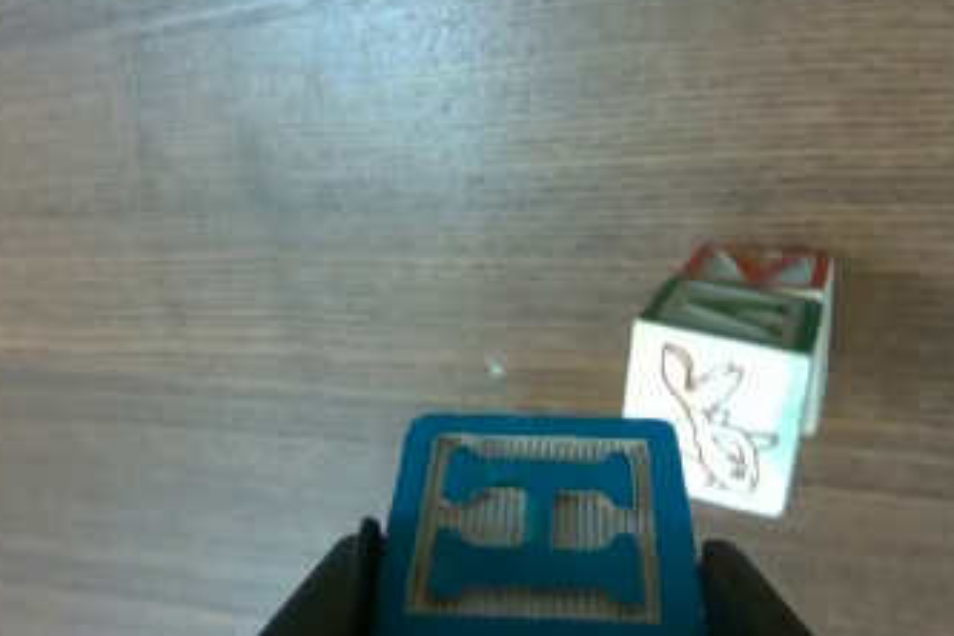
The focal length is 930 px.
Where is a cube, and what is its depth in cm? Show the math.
Pixel: (537, 608)
Endpoints: (379, 588), (700, 588)
Apparent size = 700 - 379 = 321 px
True size: about 2.9 cm
Depth = focal length * true size / apparent size = 930 * 2.9 / 321 = 8.4 cm
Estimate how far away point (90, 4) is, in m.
0.261
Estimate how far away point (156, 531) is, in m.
0.304
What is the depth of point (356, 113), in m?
0.239
